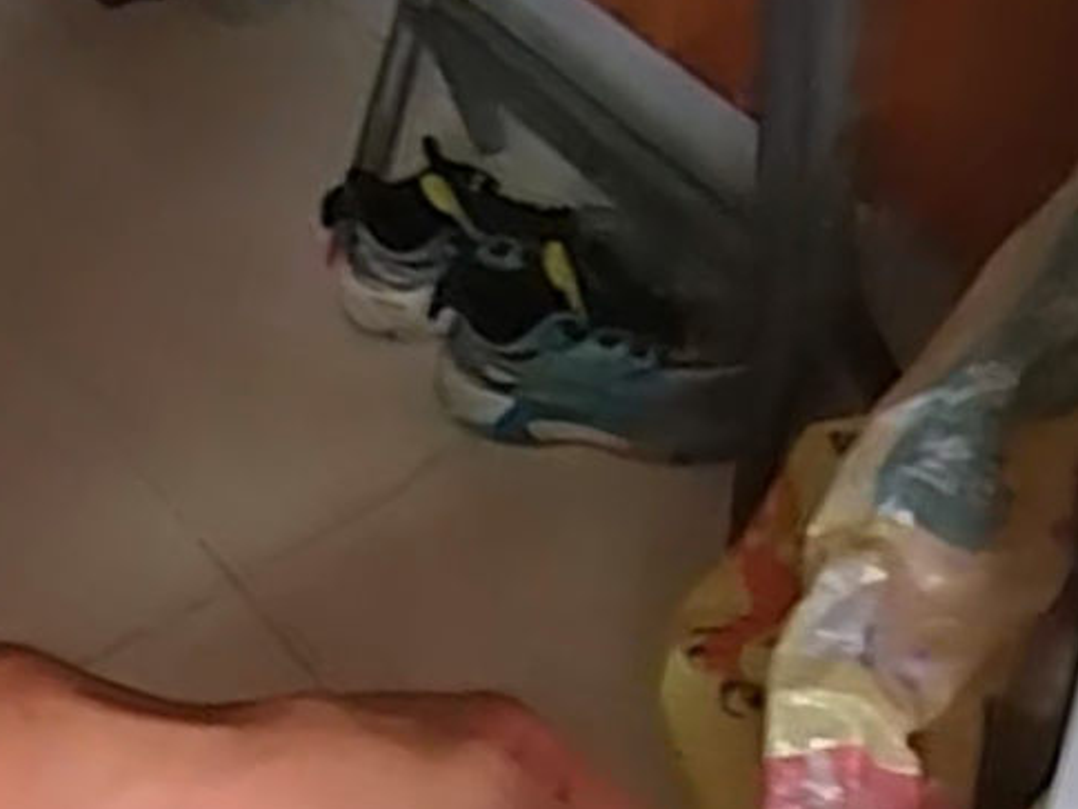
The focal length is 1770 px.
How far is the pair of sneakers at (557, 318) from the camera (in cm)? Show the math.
Opposite edges: (356, 167), (711, 461)
Actual size: about 28.9 cm
Size in pixels = sqrt((711 - 356)^2 + (461 - 167)^2) = 461 px
Depth = focal length * actual size / size in pixels = 1770 * 28.9 / 461 = 111.0 cm
